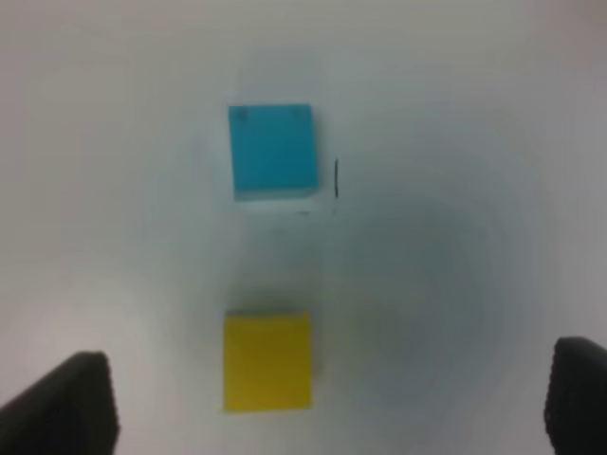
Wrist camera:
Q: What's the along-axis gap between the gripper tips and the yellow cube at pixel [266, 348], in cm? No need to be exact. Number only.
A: 12
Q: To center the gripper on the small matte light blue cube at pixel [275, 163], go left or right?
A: left
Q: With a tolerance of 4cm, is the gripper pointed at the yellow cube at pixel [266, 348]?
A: no
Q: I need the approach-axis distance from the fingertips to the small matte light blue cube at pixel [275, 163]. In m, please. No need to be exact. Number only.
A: 0.16
